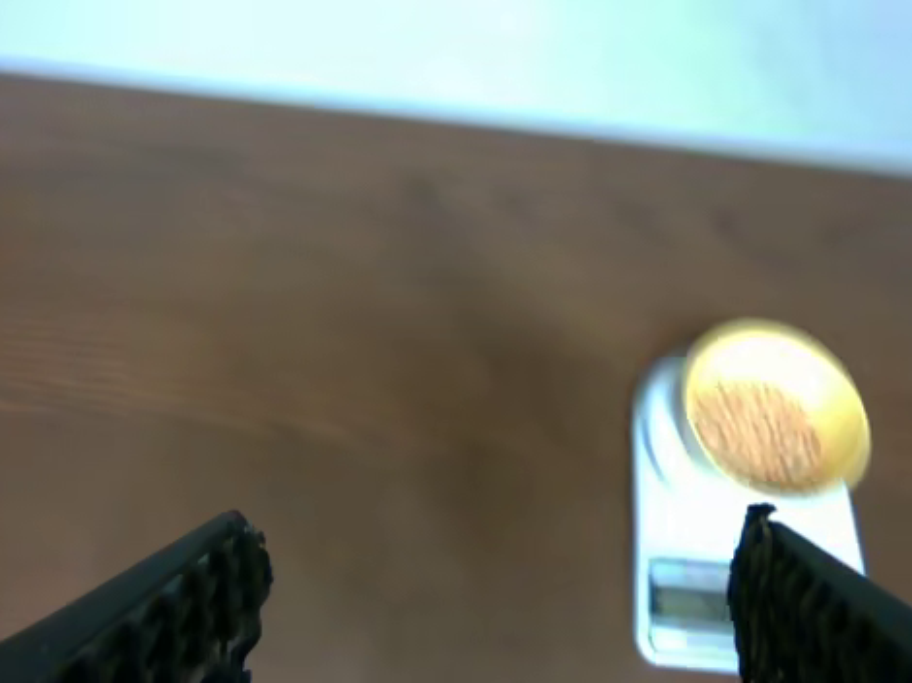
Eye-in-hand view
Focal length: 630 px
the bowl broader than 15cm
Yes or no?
no
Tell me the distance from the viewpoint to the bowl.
40.3cm
